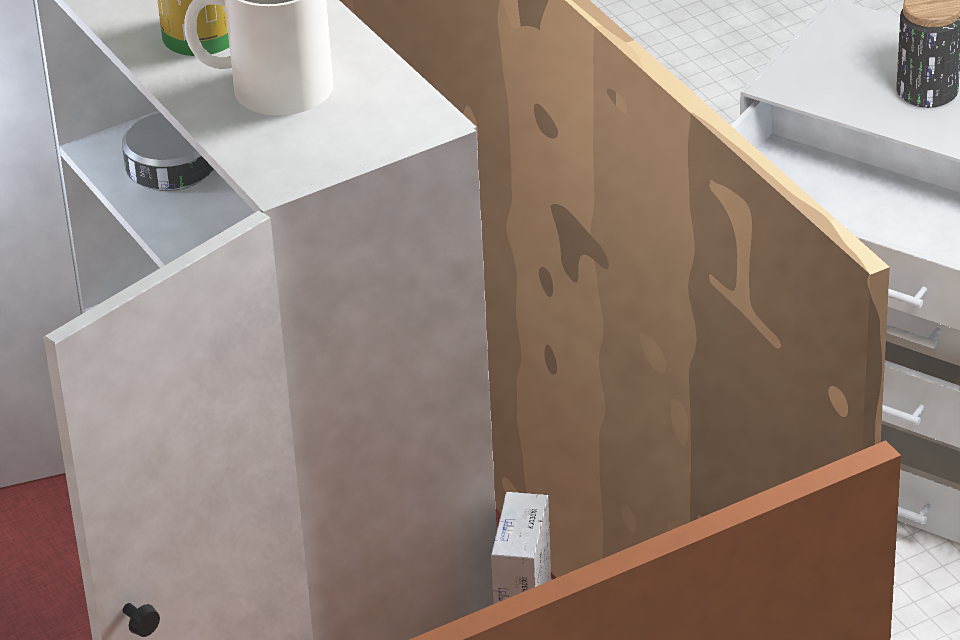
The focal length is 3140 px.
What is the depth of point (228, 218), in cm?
284.1
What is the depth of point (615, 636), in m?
2.297
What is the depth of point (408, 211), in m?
2.600
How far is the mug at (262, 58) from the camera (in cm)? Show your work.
Actual span ≈ 11.3 cm
Opposite edges: (198, 58), (330, 58)
Span in the image = 330 - 198 = 132 px
Distance from the camera = focal length · actual span / span in the image = 3140 · 11.3 / 132 = 268.8 cm
